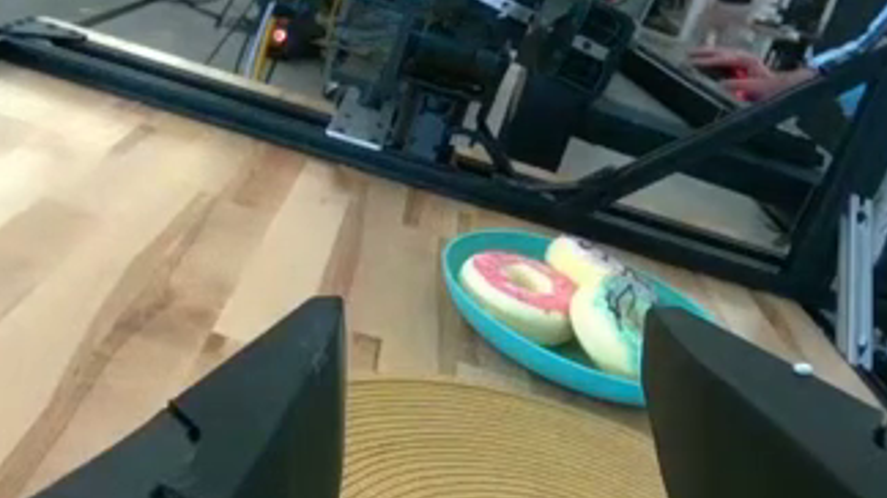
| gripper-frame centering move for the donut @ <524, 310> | Right: 4.4 cm / down: 18.1 cm |
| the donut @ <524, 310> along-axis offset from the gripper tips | 35.2 cm |
